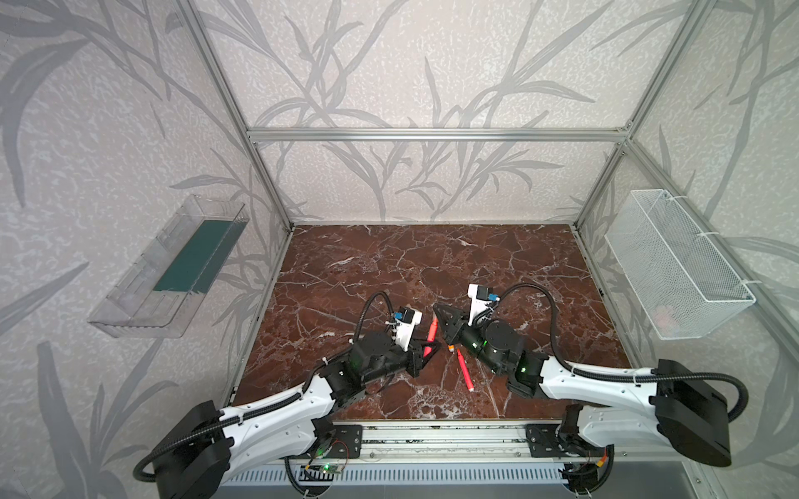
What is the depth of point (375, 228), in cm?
122.9
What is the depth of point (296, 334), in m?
0.939
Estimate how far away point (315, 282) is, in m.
1.063
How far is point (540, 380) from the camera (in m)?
0.567
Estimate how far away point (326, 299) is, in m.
1.018
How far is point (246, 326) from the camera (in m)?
0.998
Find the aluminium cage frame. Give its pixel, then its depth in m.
(285, 218), 1.226 m
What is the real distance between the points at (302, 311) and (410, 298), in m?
0.351
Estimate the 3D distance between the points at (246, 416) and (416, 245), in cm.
79.8
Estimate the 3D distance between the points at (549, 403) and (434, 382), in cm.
30.9
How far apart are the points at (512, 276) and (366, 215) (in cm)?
62.1
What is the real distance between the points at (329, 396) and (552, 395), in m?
0.412
